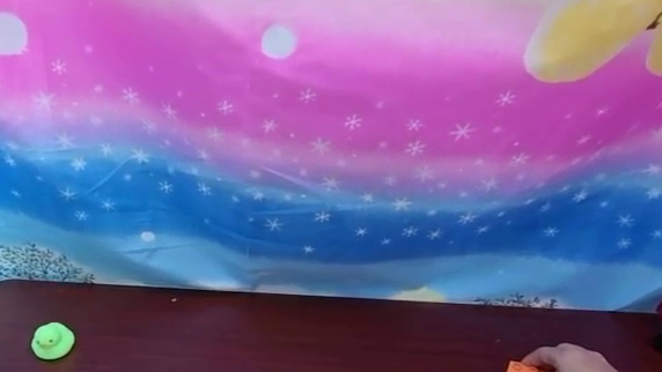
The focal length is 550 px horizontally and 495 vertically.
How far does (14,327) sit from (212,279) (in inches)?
9.92

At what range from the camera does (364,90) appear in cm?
48.6

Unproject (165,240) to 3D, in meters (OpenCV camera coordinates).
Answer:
(-0.197, 0.072, 0.642)

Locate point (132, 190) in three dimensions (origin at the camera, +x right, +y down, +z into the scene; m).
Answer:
(-0.223, 0.005, 0.611)

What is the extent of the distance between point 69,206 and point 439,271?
447 millimetres

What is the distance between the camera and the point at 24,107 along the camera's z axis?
0.526 metres

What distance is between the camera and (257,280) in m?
0.680

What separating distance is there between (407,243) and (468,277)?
135 mm

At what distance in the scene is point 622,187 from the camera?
64.1 centimetres

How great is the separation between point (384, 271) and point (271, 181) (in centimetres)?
20.8

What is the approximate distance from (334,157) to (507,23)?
18.0 cm

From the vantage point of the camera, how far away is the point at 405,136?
20.13 inches

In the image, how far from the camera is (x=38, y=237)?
0.656 m

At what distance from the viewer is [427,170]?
54.2cm

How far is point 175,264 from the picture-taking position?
2.164ft

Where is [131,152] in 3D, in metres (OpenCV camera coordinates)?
(-0.214, -0.040, 0.590)

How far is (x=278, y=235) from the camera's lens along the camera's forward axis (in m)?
0.607
